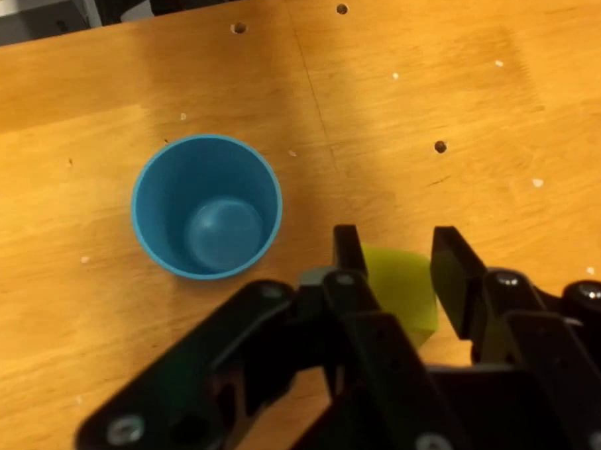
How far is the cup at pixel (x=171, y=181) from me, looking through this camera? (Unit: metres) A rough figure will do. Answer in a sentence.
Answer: In this image, the depth of the cup at pixel (x=171, y=181) is roughly 0.30 m.
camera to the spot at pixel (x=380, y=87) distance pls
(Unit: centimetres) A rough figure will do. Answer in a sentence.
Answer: Looking through the camera, the spot at pixel (x=380, y=87) is about 38 cm away.
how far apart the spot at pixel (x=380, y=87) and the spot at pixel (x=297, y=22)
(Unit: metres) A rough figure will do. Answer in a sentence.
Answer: The real-world distance between the spot at pixel (x=380, y=87) and the spot at pixel (x=297, y=22) is approximately 0.09 m.
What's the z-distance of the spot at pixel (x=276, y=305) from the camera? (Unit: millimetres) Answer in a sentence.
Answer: The spot at pixel (x=276, y=305) sits 113 mm from the camera.
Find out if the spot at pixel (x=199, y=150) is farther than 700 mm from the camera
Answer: no
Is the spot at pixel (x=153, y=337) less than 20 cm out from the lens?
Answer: no
